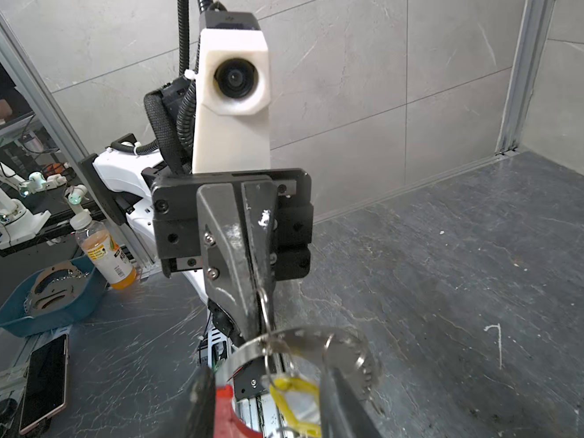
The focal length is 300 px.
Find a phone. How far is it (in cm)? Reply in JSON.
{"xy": [45, 391], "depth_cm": 54.6}
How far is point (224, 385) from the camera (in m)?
0.082
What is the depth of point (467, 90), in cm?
72.7
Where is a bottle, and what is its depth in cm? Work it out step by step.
Location: (96, 242)
Endpoints: (77, 214), (127, 286)
Size in pixels = sqrt((127 - 77)**2 + (286 - 214)**2) = 88 px
Actual size ~ 20.0 cm
Distance = focal length * actual size / size in pixels = 300 * 20.0 / 88 = 68.2 cm
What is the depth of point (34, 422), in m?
0.506
